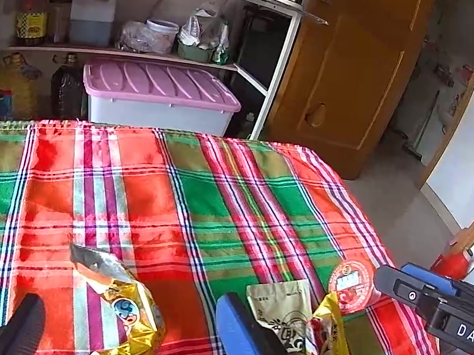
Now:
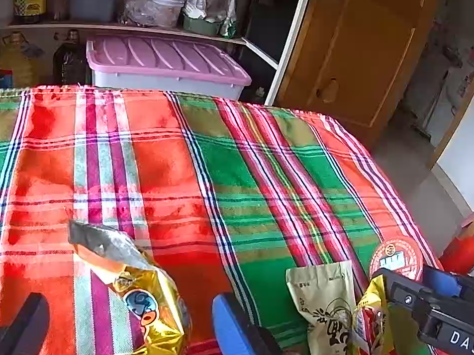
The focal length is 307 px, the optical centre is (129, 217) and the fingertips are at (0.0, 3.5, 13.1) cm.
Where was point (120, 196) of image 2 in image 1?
[111, 223]
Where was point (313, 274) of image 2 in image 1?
[271, 290]
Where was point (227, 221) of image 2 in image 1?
[200, 245]
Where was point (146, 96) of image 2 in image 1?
[137, 133]
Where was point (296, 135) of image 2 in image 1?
[270, 167]
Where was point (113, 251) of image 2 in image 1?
[105, 268]
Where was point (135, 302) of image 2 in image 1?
[121, 308]
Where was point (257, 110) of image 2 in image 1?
[236, 145]
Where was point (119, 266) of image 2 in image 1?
[109, 280]
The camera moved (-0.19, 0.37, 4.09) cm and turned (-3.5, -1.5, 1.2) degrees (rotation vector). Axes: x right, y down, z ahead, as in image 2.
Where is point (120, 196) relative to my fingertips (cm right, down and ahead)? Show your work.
Same point in image 1: (111, 223)
Lens distortion: small
Corrected for the turn = (111, 223) rotated by (3.5, 1.5, -1.2) degrees = (119, 205)
Parallax in y = 205 - 196 = 9 px, too small to triangulate
Estimated depth ≈ 18.9 cm
Right of the camera = (x - centre x) * depth / focal length = (120 - 129) * 18.9 / 307 = -0.6 cm
Down from the camera = (y - centre y) * depth / focal length = (196 - 217) * 18.9 / 307 = -1.3 cm
From the fingertips = (right, down, depth) - fingertips = (-0.6, -1.3, 18.9) - (0.0, 3.5, 13.1) = (-0.6, -4.8, 5.8) cm
Between the fingers? no
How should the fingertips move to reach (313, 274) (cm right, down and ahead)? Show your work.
Same point in image 1: (271, 290)
Lens distortion: too large to triangulate
Estimated depth ≈ 15.6 cm
Right of the camera ≈ 10.8 cm
Down from the camera ≈ 3.3 cm
From the fingertips = (right, down, depth) - fingertips = (10.8, 3.3, 15.6) - (0.0, 3.5, 13.1) = (10.8, -0.2, 2.5) cm
Between the fingers? no
